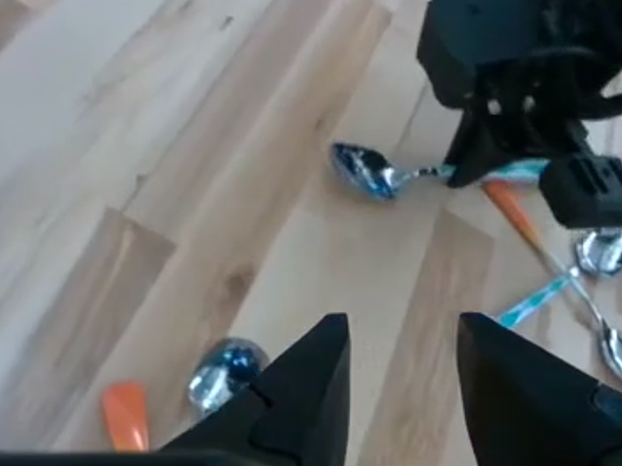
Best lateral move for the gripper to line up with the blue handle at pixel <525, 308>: right.
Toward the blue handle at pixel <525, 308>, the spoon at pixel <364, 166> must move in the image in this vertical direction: down.
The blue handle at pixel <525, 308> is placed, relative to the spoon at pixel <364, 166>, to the right in this shot.
